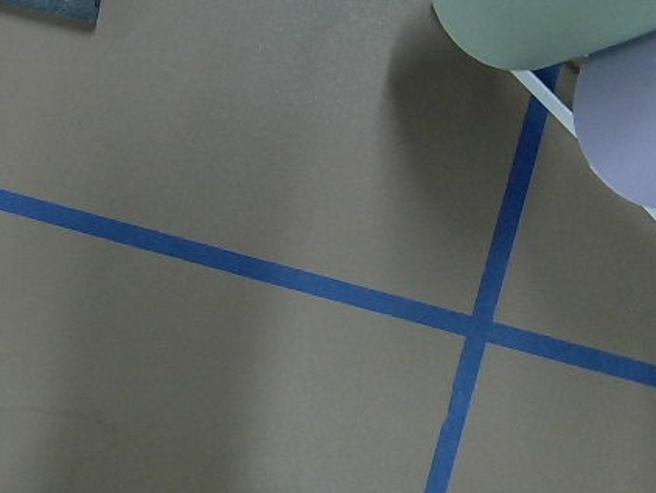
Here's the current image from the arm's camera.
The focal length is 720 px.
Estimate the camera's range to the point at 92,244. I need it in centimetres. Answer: 33.6 cm
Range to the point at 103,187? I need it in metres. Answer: 0.337 m
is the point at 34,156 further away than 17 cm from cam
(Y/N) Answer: Y
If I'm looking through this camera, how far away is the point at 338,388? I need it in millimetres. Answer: 341 mm
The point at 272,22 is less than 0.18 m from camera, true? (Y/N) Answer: N
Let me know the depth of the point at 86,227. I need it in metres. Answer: 0.336 m
